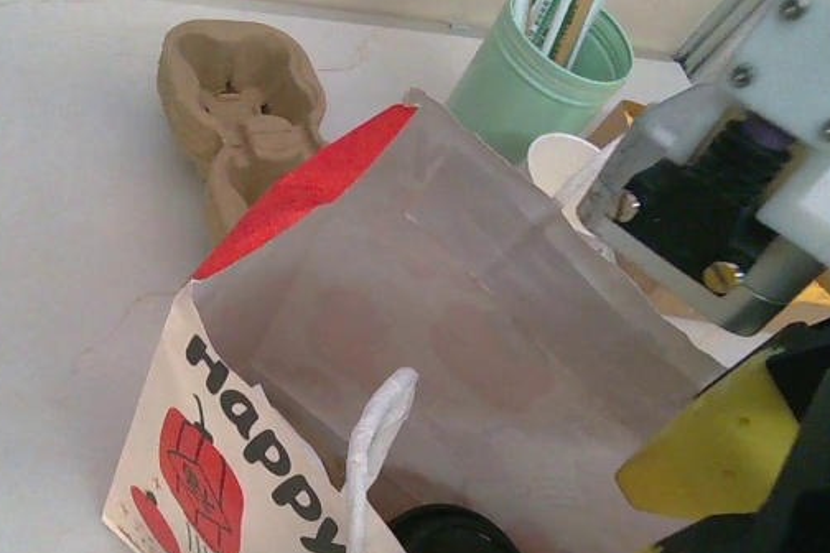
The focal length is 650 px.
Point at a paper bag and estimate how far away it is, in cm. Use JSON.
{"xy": [445, 269], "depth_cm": 24.8}
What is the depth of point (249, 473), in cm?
16.2
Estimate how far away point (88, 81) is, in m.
0.49
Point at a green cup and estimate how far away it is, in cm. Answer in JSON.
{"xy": [514, 96], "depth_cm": 46.7}
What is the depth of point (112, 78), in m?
0.50
